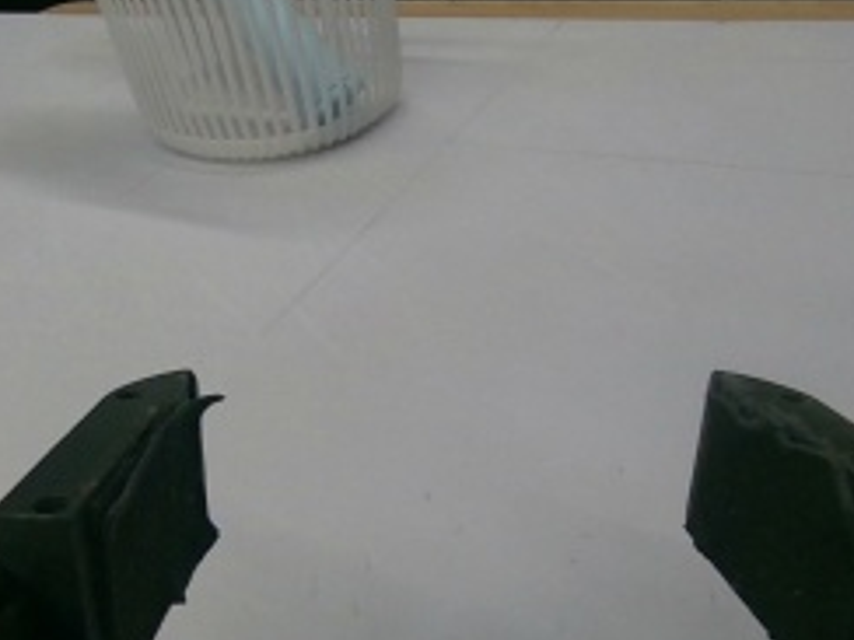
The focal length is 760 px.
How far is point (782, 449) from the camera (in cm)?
8.4
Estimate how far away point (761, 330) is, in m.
0.204
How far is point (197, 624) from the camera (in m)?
0.163
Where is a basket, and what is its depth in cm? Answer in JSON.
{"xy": [250, 68], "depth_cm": 29.4}
